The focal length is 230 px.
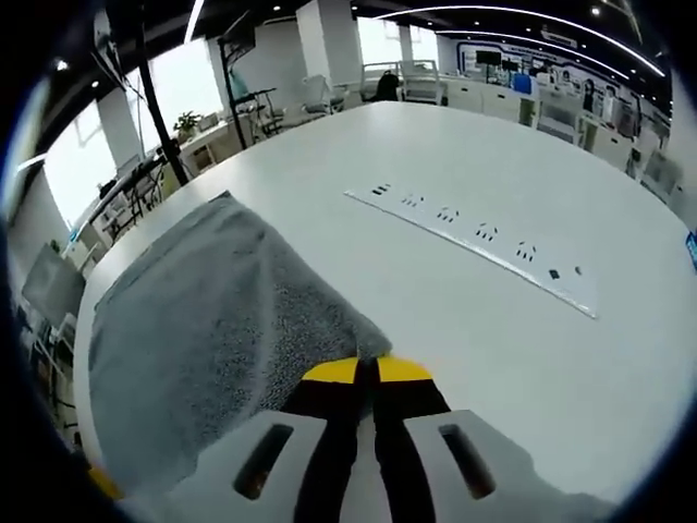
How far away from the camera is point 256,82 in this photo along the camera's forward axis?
3.077 m

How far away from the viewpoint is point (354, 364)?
0.322 feet

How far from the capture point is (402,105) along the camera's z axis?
682mm

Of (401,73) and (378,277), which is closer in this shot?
(378,277)

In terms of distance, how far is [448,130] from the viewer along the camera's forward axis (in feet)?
1.367

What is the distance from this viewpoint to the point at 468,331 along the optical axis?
0.422 feet

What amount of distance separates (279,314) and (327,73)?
434.9 centimetres

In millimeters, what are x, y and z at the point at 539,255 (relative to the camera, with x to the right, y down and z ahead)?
(157, 2, 159)

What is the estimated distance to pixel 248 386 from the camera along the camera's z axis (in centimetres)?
10.9

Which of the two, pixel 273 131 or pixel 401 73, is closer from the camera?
pixel 401 73

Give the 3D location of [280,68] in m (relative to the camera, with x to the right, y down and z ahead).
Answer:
(-1.559, -3.582, 3.167)

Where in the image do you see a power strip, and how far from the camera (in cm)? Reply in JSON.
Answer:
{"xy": [474, 234], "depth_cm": 18.8}

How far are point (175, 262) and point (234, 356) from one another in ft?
0.536

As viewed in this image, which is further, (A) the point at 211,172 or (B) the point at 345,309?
(A) the point at 211,172

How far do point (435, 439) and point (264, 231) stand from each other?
0.722 ft

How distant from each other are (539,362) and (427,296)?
93 millimetres

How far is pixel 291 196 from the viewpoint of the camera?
10.96 inches

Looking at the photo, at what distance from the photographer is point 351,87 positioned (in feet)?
8.861
